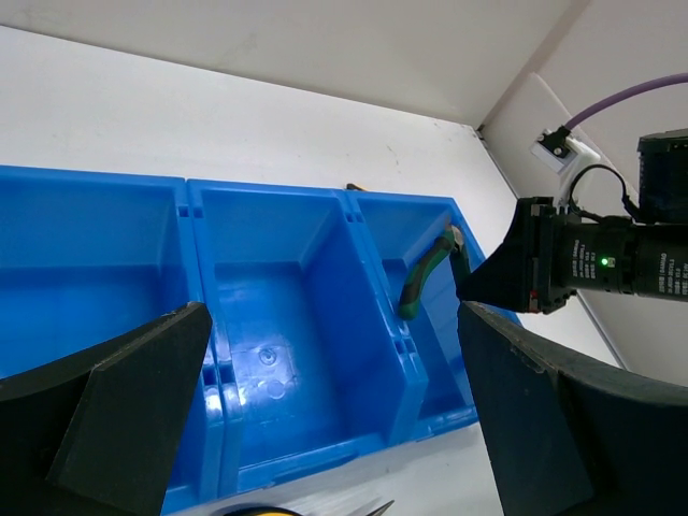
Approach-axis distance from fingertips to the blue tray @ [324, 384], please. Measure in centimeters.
Approx. 8.8cm.

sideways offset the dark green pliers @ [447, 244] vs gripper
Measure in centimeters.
About 10.3cm right, I think.

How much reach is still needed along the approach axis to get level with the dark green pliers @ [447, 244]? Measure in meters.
Roughly 0.186m.

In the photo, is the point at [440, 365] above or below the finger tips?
In the photo, the point at [440, 365] is below the finger tips.

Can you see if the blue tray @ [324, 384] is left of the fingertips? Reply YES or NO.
YES

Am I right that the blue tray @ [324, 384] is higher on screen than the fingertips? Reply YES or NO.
NO.

